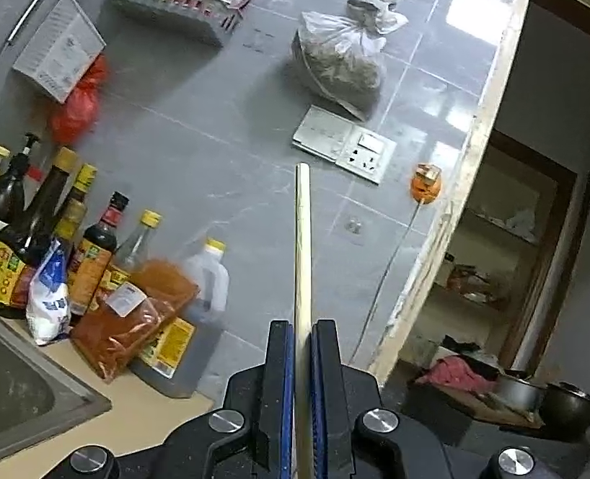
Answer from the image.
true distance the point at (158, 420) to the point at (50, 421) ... 0.181 m
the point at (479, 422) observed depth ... 1.026 m
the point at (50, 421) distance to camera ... 0.375 m
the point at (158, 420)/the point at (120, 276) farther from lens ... the point at (120, 276)
